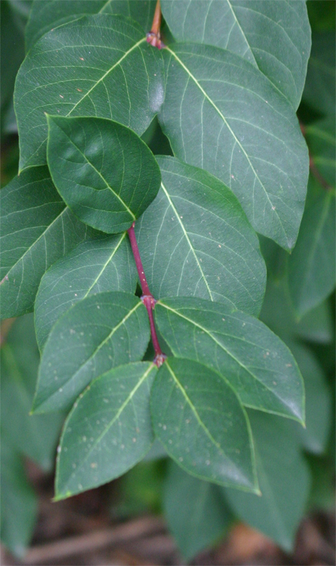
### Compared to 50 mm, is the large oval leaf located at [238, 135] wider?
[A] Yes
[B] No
B

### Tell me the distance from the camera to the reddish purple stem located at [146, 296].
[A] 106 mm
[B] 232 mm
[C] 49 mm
B

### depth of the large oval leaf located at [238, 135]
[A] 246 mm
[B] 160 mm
A

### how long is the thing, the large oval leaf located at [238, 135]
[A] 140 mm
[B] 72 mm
B

